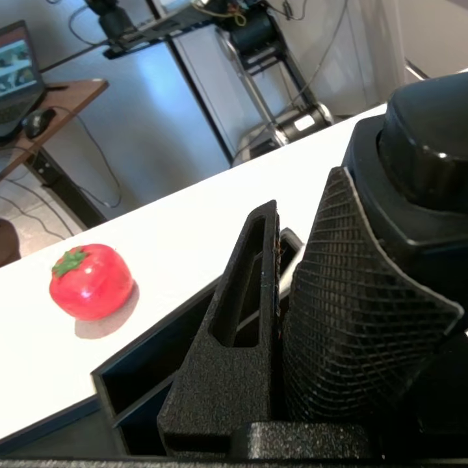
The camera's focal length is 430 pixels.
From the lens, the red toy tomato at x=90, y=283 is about 40.0 centimetres away.
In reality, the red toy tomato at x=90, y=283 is 7.3 centimetres wide.
